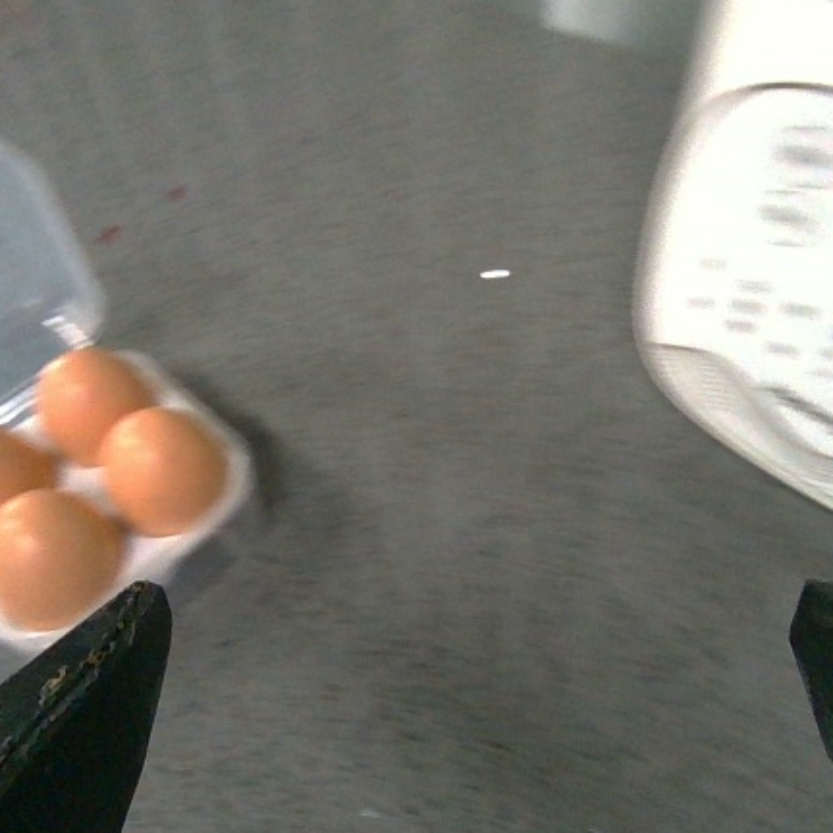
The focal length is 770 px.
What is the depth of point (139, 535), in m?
0.262
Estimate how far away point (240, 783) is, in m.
0.241
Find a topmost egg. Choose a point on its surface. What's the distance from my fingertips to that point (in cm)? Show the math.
Where the fingertips would meet: pixel (465, 604), depth: about 10.0 cm
Topmost egg: pixel (91, 388), depth: about 27.7 cm
Ahead = object depth - fingertip depth = 27.7 - 10.0 = 17.7 cm
Right of the fingertips: about -12.1 cm
Down from the fingertips: about -3.8 cm
Distance = sqrt(ahead^2 + right^2 + down^2) = sqrt(17.7^2 + (-12.1)^2 + (-3.8)^2) = 21.8 cm
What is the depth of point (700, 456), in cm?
29.9
